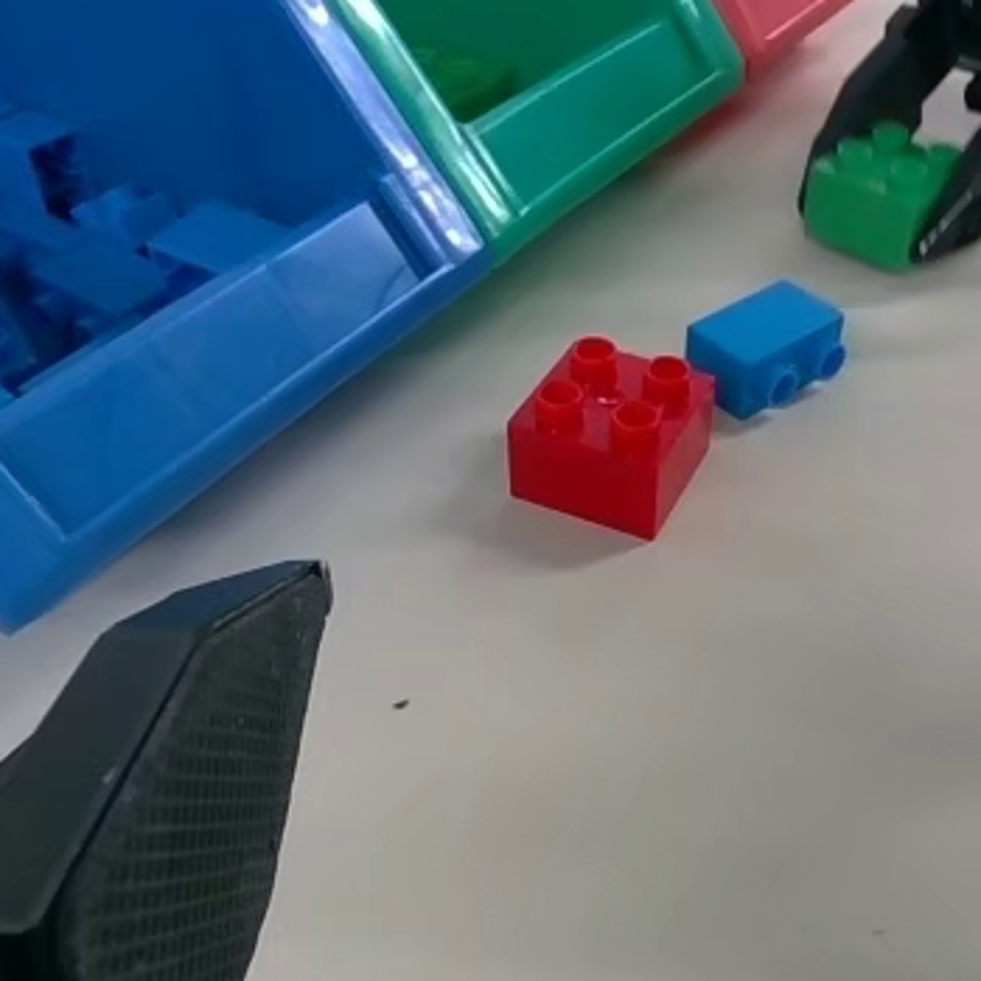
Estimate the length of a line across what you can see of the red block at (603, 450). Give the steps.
Physical span ≈ 3.5 cm
Endpoints: (582, 515), (633, 358)
Apparent span = √((633 − 582)² + (515 − 358)²) = 165 px
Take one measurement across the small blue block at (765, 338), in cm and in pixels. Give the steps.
Physical span ≈ 2.5 cm
Endpoints: (746, 300), (795, 398)
Apparent span = √((795 − 746)² + (398 − 300)²) = 110 px
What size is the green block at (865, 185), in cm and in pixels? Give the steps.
Physical span ≈ 3.4 cm
Endpoints: (813, 163), (929, 213)
Apparent span = √((929 − 813)² + (213 − 163)²) = 126 px
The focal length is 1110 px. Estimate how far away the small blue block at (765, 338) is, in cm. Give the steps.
Distance = focal length × physical span ÷ apparent span = 1110 × 2.5 ÷ 110 = 25.2 cm
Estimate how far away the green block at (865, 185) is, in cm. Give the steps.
Distance = focal length × physical span ÷ apparent span = 1110 × 3.4 ÷ 126 = 30.0 cm
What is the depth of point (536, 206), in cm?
25.0
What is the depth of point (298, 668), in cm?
9.3
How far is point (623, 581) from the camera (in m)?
0.210
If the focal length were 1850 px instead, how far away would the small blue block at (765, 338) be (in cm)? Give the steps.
Distance = focal length × physical span ÷ apparent span = 1850 × 2.5 ÷ 110 = 42.0 cm
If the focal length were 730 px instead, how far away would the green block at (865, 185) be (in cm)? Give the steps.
Distance = focal length × physical span ÷ apparent span = 730 × 3.4 ÷ 126 = 19.7 cm
